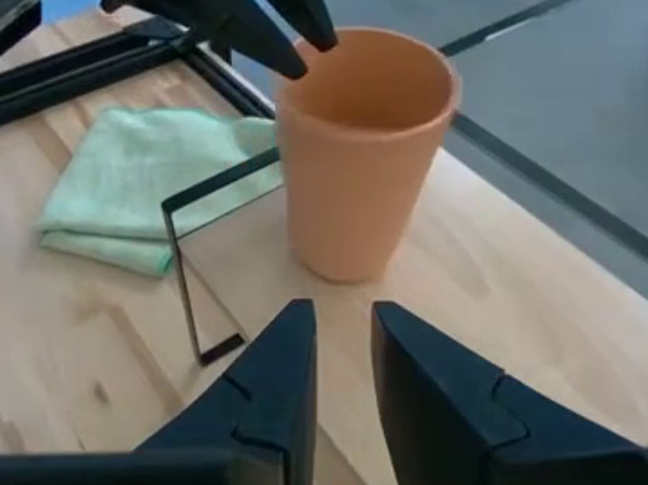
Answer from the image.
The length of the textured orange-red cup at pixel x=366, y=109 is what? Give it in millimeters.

131 mm

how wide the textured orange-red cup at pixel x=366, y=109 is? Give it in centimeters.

7.3 cm

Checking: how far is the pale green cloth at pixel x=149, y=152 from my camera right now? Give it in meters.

0.614 m

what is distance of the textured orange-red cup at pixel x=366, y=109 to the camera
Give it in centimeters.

30.8 cm

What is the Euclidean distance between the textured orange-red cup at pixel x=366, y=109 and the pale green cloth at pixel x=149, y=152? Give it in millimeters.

361 mm

